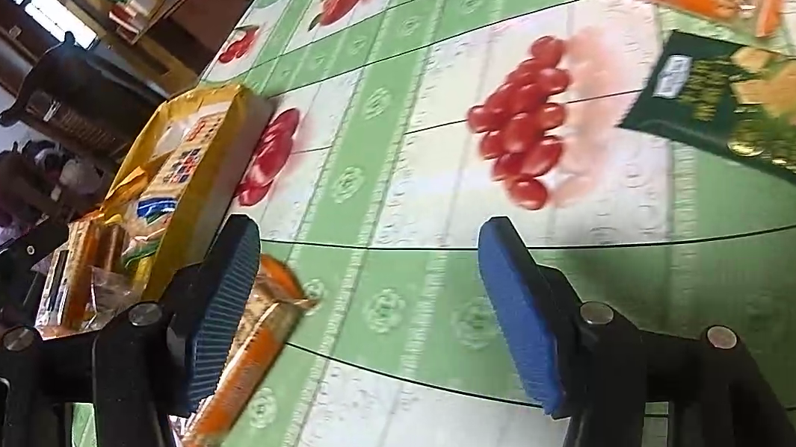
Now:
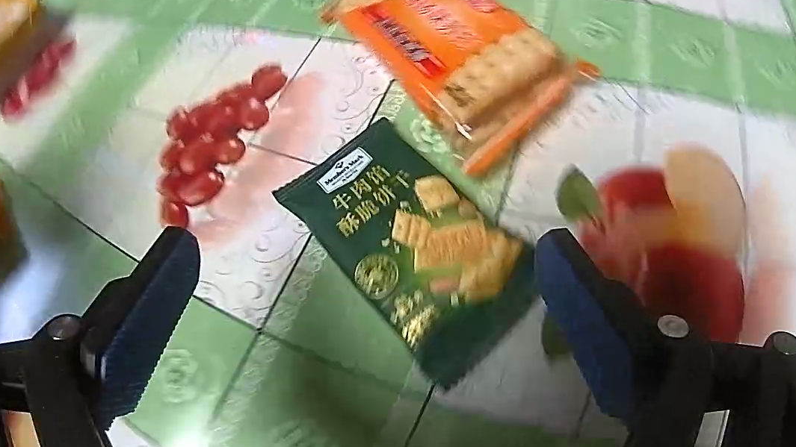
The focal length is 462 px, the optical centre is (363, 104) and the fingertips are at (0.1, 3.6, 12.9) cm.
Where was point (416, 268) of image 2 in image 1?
[775, 115]
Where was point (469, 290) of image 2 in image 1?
out of view
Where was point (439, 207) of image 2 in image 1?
[762, 65]
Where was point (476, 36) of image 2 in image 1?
out of view
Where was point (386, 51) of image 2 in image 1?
out of view
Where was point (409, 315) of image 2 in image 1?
[788, 153]
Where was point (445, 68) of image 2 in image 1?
out of view
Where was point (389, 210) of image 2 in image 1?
[727, 86]
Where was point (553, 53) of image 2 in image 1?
out of view
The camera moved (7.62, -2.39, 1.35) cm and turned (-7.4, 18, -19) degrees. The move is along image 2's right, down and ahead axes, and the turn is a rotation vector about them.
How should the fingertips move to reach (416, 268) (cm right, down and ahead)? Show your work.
In image 1: (775, 115)
Lens distortion: too large to triangulate
Depth by eye: about 13.4 cm
Right of the camera: about 1.6 cm
Down from the camera: about 5.0 cm
Offset = (right, down, depth) - fingertips = (1.6, 5.0, 13.4) - (0.1, 3.6, 12.9) = (1.5, 1.4, 0.5) cm
Would closing now pinch that exact spot? maybe
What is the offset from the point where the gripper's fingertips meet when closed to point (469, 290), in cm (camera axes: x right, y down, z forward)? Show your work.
In image 1: out of view, so can't triangulate
Depth by eye: about 12.6 cm
Right of the camera: about 3.1 cm
Down from the camera: about 5.5 cm
Offset = (right, down, depth) - fingertips = (3.1, 5.5, 12.6) - (0.1, 3.6, 12.9) = (3.0, 1.9, -0.3) cm
Would closing now pinch that exact spot? maybe
